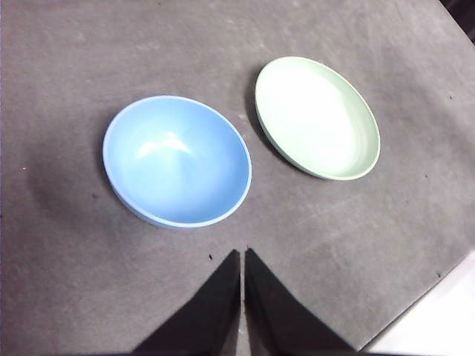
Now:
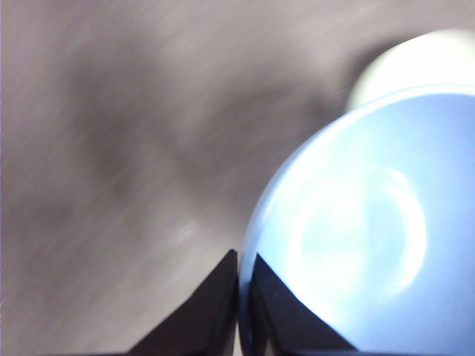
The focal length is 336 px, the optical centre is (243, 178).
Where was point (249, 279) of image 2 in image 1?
on the gripper
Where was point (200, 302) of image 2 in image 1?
on the gripper
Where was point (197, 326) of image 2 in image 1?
on the gripper
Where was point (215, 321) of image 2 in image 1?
on the gripper
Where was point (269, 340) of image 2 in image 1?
on the gripper
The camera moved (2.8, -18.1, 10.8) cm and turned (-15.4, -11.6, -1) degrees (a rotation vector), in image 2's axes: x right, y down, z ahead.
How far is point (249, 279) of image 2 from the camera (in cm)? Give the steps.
Same point in image 1: it moves with the camera, so can't triangulate
Estimated depth ≈ 9.9 cm
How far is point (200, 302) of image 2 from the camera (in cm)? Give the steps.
Same point in image 1: it moves with the camera, so can't triangulate
Estimated depth ≈ 8.5 cm
